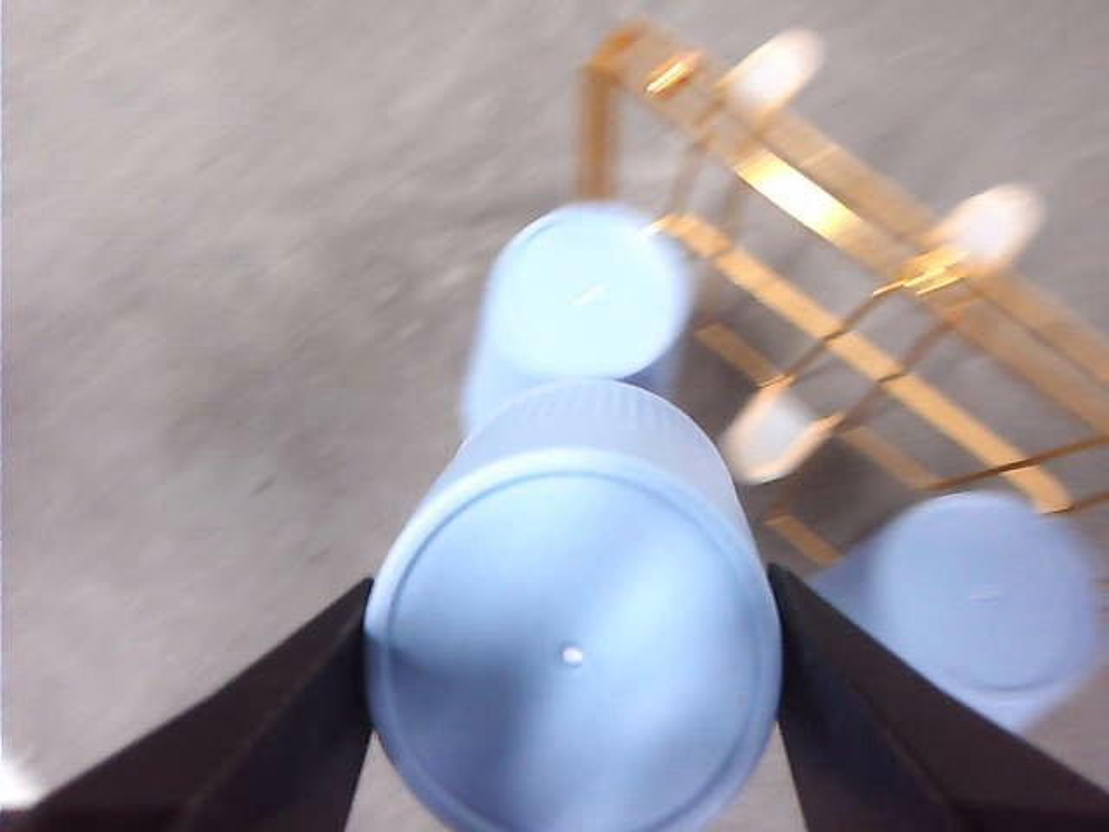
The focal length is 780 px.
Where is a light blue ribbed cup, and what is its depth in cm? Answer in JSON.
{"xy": [576, 645], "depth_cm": 10.6}
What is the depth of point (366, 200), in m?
0.408
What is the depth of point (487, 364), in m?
0.260
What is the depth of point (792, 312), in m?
0.382
